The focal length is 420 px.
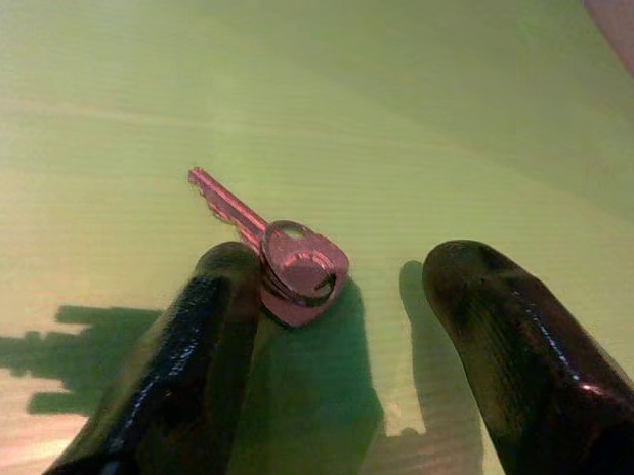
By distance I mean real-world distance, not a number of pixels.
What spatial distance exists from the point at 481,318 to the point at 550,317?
1.3cm

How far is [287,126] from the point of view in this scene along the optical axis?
5.76 inches

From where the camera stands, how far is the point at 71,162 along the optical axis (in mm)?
116

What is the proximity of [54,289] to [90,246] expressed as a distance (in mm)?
13

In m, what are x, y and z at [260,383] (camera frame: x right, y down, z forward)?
(-0.014, 0.035, 0.101)

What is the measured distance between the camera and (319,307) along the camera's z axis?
0.10 meters

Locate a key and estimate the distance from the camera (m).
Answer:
[296,265], 0.105 m

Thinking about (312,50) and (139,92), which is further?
(312,50)

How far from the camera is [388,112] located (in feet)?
0.55

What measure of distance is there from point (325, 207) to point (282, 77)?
58 mm

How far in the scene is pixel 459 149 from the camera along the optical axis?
0.17m

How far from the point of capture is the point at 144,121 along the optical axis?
0.13m

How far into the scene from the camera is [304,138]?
146mm

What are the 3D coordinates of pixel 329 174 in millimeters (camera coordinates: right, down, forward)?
(4, -22, 142)

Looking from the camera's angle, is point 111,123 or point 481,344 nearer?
point 481,344

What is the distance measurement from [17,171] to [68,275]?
0.111 feet

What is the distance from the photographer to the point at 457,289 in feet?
0.28

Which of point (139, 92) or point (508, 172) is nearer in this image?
point (139, 92)
